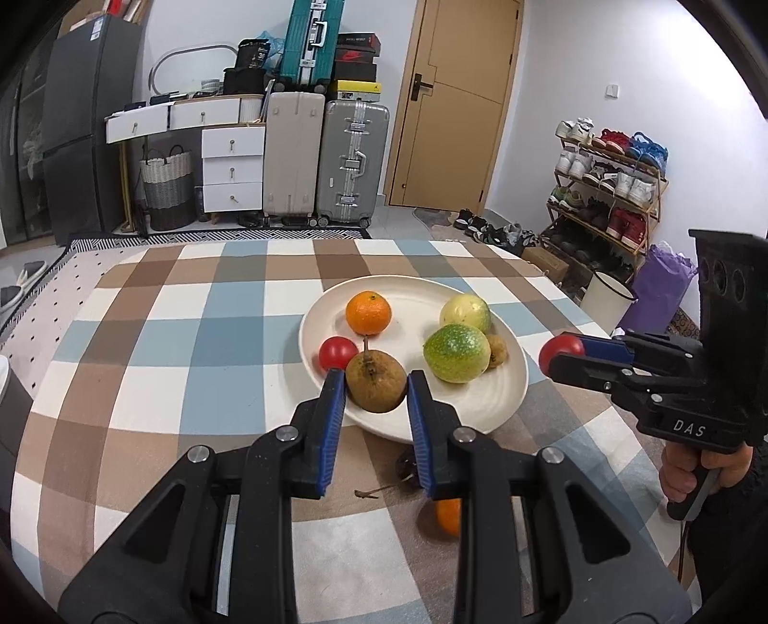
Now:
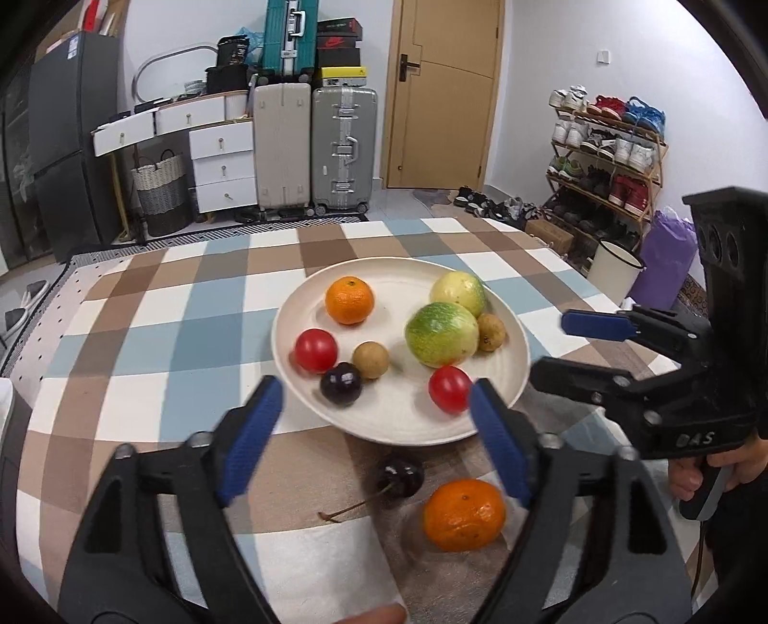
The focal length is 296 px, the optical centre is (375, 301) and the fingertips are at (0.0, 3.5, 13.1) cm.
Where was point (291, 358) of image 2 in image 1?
[315, 362]
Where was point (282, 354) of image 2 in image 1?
[308, 358]
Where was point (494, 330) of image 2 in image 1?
[499, 349]
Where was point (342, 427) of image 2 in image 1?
[368, 427]
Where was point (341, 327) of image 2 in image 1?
[359, 337]
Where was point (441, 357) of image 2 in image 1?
[457, 372]
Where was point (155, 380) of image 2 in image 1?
[175, 374]
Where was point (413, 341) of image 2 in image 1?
[431, 356]
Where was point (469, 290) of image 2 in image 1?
[476, 312]
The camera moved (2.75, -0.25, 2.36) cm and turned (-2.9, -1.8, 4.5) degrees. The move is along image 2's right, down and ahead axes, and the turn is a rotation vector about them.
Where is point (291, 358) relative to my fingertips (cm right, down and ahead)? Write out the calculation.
Match in image 1: (315, 362)
Lens distortion: small
Corrected for the turn = (315, 362) rotated by (2.9, 1.8, -4.5) degrees = (329, 350)
Parallax in x = 329 - 291 = 38 px
Pixels from centre = 329 - 375 = -46 px
Depth = (focal length * move right - pixels from centre * move ahead) / parallax = (296 * 2.75 - (-46) * 2.36) / 38 = (814 - (-108.56)) / 38 = 922.56 / 38 = 24.3 cm
Right of the camera: about -7.2 cm
Down from the camera: about 4.8 cm
From the fingertips = (right, down, depth) - fingertips = (-7.2, 4.8, 24.3) - (0.0, 3.5, 13.1) = (-7.2, 1.3, 11.2) cm
Between the fingers? no
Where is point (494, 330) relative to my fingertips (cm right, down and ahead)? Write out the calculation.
Match in image 1: (499, 349)
Lens distortion: too large to triangulate
Depth by eye: about 24.9 cm
Right of the camera: about 10.6 cm
Down from the camera: about 2.6 cm
From the fingertips = (right, down, depth) - fingertips = (10.6, 2.6, 24.9) - (0.0, 3.5, 13.1) = (10.6, -0.9, 11.8) cm
Between the fingers? no
